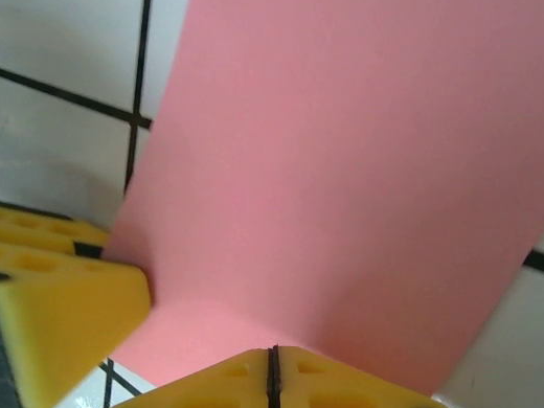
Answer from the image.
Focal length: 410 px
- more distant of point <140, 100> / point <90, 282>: point <140, 100>
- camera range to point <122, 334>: 0.112 meters
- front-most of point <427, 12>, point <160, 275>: point <427, 12>
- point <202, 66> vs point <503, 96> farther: point <202, 66>
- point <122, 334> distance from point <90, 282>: 0.019 meters
